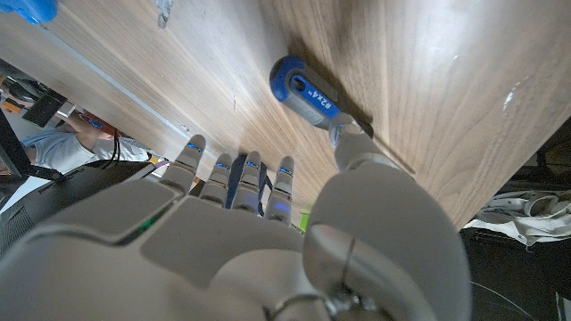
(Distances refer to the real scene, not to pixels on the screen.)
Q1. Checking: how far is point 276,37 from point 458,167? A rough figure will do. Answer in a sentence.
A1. The real-world distance between point 276,37 and point 458,167 is approximately 0.22m.

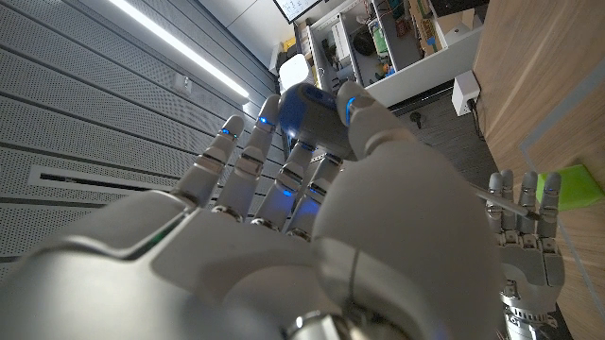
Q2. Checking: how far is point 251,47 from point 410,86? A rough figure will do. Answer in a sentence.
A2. The real-world distance between point 251,47 and point 410,86 is approximately 1.83m.

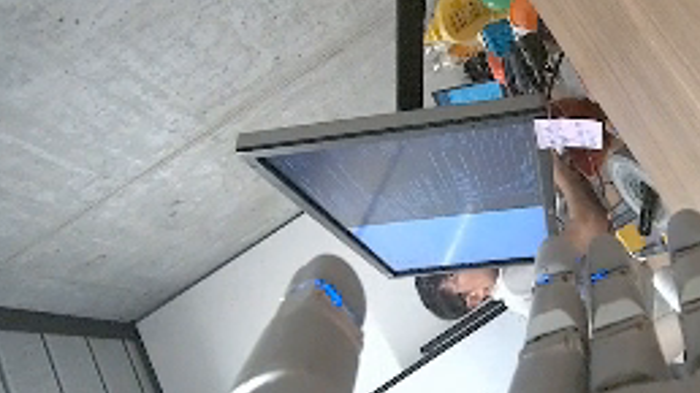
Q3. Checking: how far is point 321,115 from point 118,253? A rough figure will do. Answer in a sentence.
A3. The real-world distance between point 321,115 and point 118,253 is approximately 0.84m.

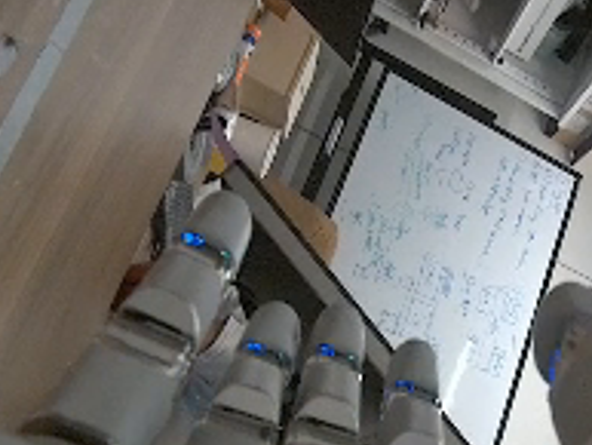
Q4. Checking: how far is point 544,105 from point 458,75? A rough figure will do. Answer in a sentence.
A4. The real-world distance between point 544,105 and point 458,75 is approximately 0.35m.

